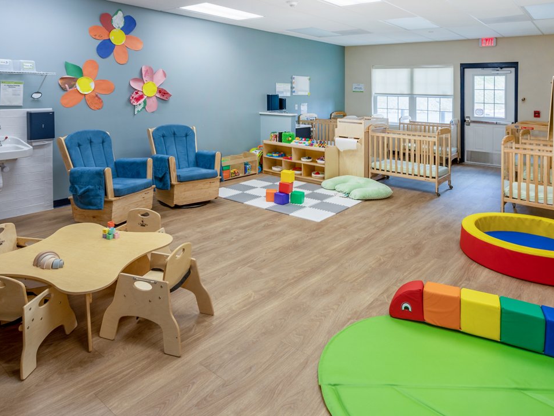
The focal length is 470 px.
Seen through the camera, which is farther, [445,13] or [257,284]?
[445,13]

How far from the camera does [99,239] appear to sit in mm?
3006

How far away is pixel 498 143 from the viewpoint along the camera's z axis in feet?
27.8

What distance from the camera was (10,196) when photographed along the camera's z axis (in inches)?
195

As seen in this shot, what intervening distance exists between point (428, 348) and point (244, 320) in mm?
1052

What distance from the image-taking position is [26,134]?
4.94m

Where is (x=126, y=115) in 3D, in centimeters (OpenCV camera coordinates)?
(-191, -117, 587)

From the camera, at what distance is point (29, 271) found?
2.50 metres

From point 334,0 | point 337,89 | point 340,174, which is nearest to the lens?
point 334,0

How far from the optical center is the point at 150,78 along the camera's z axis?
19.8ft

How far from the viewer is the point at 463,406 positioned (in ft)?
6.56

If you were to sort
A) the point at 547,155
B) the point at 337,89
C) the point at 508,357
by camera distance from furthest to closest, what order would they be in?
the point at 337,89
the point at 547,155
the point at 508,357

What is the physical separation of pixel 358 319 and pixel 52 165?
407 centimetres

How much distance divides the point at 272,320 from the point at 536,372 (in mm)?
1385

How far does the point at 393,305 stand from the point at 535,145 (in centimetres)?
296

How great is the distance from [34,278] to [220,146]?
197 inches

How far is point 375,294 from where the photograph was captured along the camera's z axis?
3.17m

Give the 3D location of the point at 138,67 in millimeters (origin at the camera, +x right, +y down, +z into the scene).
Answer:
(-1768, -1781, 5889)

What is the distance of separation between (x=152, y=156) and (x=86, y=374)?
3.44m

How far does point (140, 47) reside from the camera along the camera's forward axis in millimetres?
5863

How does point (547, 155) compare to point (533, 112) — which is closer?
point (547, 155)

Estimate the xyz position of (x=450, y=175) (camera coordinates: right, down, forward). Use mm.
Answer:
(2435, -450, 6617)
